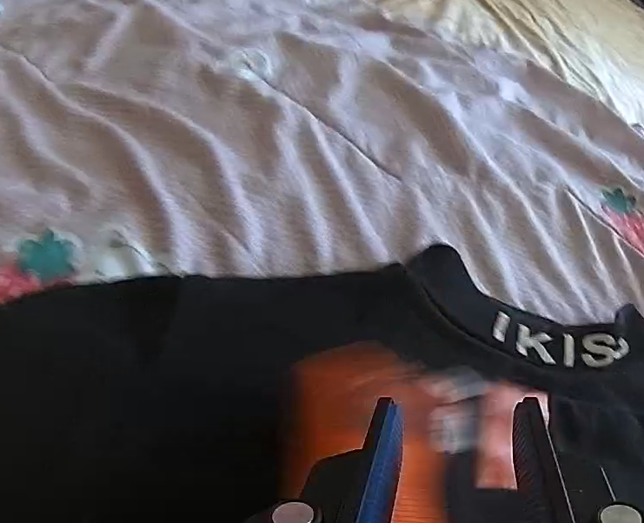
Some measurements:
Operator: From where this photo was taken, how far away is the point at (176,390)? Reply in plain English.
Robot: From the lens, the point at (176,390) is about 19.5cm away.
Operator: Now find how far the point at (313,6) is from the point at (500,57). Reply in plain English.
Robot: The 3D distance between the point at (500,57) and the point at (313,6) comes to 19.4cm.
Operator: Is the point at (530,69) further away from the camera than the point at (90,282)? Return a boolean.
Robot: true
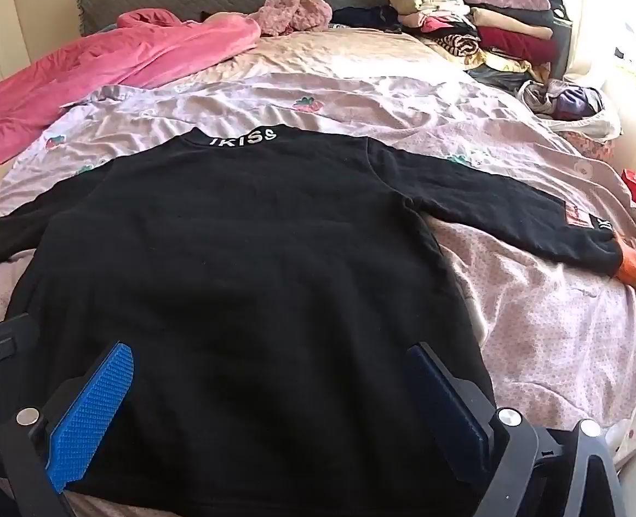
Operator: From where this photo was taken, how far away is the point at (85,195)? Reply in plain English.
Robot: From the lens, the point at (85,195) is about 36.4cm away.
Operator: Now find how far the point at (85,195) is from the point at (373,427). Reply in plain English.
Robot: The 3D distance between the point at (373,427) and the point at (85,195) comes to 42.9cm.
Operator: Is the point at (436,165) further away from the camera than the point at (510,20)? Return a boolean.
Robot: false
